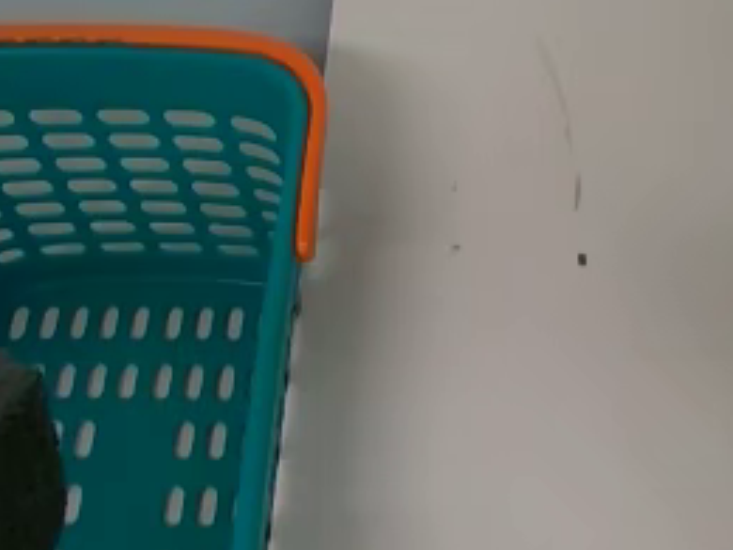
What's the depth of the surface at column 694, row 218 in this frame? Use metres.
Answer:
0.498 metres.
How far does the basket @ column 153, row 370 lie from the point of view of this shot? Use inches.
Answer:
25.7 inches.
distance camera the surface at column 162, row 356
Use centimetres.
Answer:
65.6 centimetres.
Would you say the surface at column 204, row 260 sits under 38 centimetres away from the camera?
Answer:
No.
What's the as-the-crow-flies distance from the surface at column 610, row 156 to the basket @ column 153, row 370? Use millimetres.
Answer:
293 millimetres.
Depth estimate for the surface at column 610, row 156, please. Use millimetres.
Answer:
520 millimetres.
